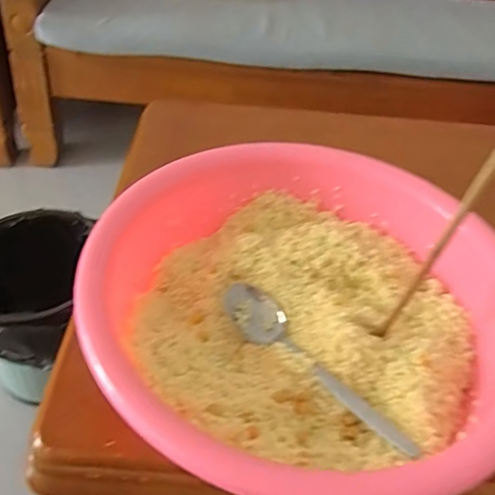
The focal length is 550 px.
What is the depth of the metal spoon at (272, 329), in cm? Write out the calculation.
Edges: (236, 283), (408, 457)
Physical span across the view ≈ 19.6 cm
Apparent span = √((408 − 236)² + (457 − 283)²) = 245 px
Depth = focal length × physical span ÷ apparent span = 550 × 19.6 ÷ 245 = 44.0 cm
